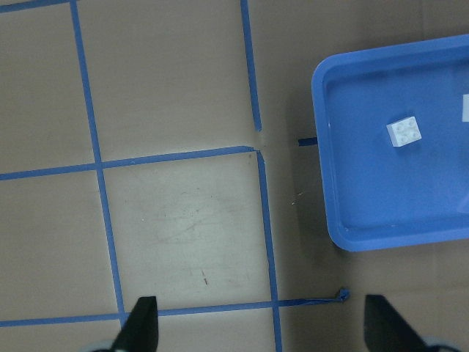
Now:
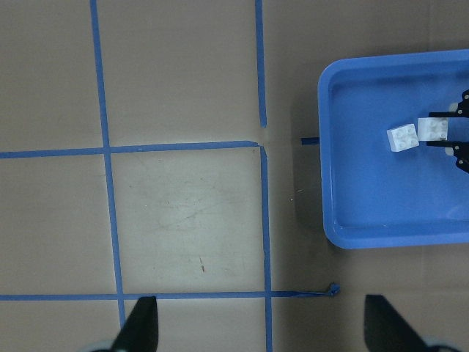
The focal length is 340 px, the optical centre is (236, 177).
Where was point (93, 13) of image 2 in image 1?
[76, 26]
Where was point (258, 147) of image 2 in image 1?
[254, 152]
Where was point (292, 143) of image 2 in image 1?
[288, 145]
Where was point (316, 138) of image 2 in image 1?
[314, 138]
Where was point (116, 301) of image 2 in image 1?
[117, 321]
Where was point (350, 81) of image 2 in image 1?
[345, 76]
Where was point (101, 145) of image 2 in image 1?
[93, 161]
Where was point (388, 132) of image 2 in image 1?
[388, 127]
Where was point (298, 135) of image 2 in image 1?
[295, 136]
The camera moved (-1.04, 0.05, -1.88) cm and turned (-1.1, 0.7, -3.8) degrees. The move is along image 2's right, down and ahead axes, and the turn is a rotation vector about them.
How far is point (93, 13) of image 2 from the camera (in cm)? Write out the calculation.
Same point in image 1: (76, 26)
Lens distortion: small
Without the rotation = (76, 26) rotated by (1.1, -0.7, 3.8) degrees = (80, 7)
Shift in x = 80 − 93 = -13 px
Pixels from centre = 80 − 236 = -156 px
Depth = (focal length × move right − pixels from centre × move ahead) / shift = (340 × (-1.04) − (-156) × (-1.88)) / (-13) = (-353.6 − 293.28) / (-13) = -646.88 / (-13) = 49.8 cm
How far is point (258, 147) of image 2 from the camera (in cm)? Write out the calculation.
Same point in image 1: (254, 152)
Lens distortion: small
Without the rotation = (254, 152) rotated by (1.1, -0.7, 3.8) degrees = (252, 147)
Shift in x = 252 − 258 = -6 px, too small to triangulate
Depth ≈ 51.0 cm
